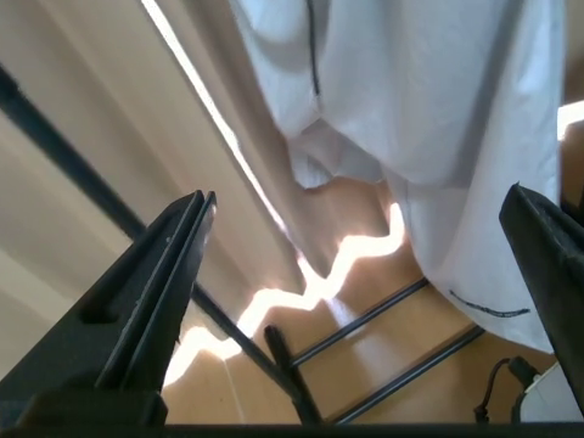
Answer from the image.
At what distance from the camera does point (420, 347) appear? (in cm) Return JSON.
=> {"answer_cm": 78.3}
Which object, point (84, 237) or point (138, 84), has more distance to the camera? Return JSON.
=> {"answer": "point (84, 237)"}
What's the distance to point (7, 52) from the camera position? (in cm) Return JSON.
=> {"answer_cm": 48.5}
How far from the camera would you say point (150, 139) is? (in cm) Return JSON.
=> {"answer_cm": 63.2}
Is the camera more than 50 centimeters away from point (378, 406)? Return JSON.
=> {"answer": true}
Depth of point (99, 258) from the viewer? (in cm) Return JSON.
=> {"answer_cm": 70.8}
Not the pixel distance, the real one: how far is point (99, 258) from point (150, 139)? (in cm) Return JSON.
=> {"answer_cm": 23.5}
